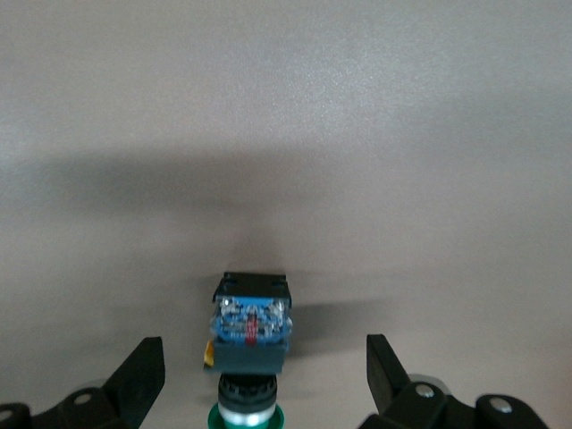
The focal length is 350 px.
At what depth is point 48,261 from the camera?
0.559ft

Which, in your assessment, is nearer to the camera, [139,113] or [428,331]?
[139,113]

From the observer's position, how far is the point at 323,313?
18.5 centimetres

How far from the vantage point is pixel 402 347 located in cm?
19.2

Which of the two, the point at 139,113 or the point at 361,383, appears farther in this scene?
the point at 361,383

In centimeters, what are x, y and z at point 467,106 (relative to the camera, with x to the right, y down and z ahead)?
(8.5, -5.2, 16.3)

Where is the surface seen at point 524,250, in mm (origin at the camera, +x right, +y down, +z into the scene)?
(125, 18, 182)

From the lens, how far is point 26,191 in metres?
0.162

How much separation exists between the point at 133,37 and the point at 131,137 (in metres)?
0.043

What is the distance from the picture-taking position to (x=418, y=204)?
0.173 meters

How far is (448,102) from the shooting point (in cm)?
16.2

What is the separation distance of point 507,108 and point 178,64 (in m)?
0.155

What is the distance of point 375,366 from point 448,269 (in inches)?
2.98

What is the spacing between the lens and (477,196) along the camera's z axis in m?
0.173

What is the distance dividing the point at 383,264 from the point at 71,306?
162 millimetres

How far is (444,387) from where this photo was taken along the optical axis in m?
0.198

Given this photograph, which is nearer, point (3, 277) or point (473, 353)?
point (3, 277)
